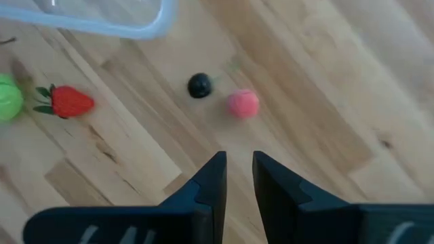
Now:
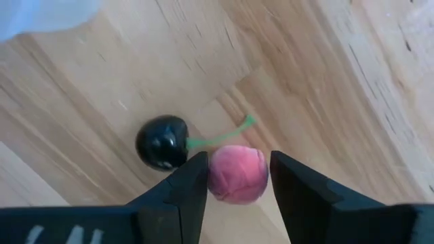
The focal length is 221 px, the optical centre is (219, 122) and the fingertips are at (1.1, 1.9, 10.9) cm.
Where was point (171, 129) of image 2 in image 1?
[203, 78]
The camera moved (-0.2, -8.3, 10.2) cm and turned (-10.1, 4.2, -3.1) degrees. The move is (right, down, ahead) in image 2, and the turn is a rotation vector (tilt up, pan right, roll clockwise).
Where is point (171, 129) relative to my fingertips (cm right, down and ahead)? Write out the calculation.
Same point in image 1: (203, 78)
Lens distortion: small
Without the rotation = (203, 78) rotated by (10.1, -4.2, 3.1) degrees = (189, 34)
Disparity in y = 34 − 129 = -95 px
Pixels from centre = 34 − 122 = -88 px
Depth = (focal length × move down − pixels from centre × move ahead) / disparity = (221 × (-8.3) − (-88) × 10.2) / (-95) = (-1834.3 − (-897.6)) / (-95) = -936.7 / (-95) = 9.9 cm
Right of the camera = (x − centre x) × depth / focal length = (171 − 219) × 9.9 / 221 = -2.2 cm
Down from the camera = (y − centre y) × depth / focal length = (129 − 122) × 9.9 / 221 = 0.3 cm
From the fingertips = (right, down, depth) − fingertips = (-2.2, 0.3, 9.9) − (1.1, 1.9, 10.9) = (-3.3, -1.6, -1.0) cm
Is that point where the fingertips would close? no
